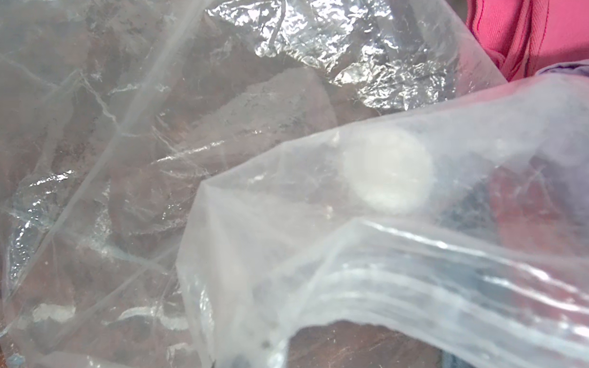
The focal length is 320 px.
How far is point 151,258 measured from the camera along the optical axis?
0.778ft

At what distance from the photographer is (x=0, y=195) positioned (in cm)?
20.6

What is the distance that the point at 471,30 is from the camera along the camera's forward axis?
0.336m

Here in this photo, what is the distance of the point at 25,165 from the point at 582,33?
47.5 centimetres

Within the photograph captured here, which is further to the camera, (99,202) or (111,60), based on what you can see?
(111,60)

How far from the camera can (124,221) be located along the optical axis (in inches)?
9.27

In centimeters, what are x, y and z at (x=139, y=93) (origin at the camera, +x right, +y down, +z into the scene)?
(-13.8, -7.6, 26.4)

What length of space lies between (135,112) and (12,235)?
13.4cm

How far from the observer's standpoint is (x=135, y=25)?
0.278 metres

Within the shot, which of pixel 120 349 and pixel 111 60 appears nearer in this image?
pixel 120 349

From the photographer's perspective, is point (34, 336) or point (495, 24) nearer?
point (34, 336)

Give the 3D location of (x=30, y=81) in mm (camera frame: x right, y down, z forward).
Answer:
(-222, -82, 232)

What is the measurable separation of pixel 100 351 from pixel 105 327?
0.051 ft

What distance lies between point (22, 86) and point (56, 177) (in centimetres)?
8.1

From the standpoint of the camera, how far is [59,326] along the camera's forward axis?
0.203 m

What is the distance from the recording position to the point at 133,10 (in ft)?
0.920

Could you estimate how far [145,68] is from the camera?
0.891 feet
